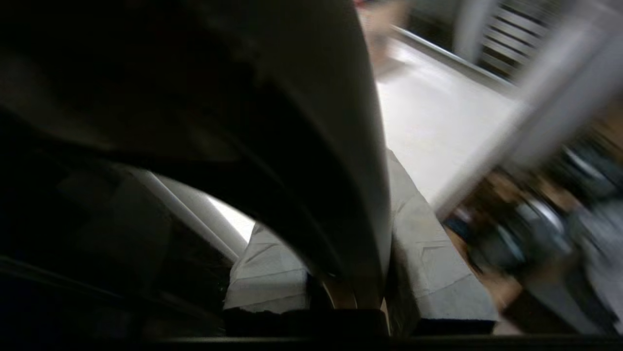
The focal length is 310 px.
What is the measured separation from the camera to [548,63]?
0.644 metres

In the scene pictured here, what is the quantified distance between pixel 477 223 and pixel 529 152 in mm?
338

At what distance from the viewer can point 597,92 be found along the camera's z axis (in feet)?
3.066

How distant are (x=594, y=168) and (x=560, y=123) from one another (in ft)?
0.900

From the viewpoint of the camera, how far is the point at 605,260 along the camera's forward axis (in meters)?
0.924

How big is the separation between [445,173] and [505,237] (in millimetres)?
653

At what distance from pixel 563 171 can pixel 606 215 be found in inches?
7.75

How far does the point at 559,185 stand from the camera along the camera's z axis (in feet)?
3.830

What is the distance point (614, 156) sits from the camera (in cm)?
117.2

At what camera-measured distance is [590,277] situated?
3.174 feet

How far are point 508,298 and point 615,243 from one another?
347mm

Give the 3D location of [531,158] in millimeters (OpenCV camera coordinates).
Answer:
(828, -78, 1161)

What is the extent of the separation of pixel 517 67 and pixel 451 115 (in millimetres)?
193

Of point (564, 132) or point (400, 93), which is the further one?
point (564, 132)

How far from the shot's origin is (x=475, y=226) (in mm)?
1092

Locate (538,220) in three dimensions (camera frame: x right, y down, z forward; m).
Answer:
(0.747, 0.136, 1.018)

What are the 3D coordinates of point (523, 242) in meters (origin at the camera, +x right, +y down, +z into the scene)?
(0.698, 0.207, 1.019)

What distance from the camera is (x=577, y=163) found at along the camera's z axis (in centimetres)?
114.9

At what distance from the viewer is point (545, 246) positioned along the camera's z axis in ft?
3.278

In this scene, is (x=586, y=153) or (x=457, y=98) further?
(x=586, y=153)

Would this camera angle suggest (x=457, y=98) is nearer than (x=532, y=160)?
Yes
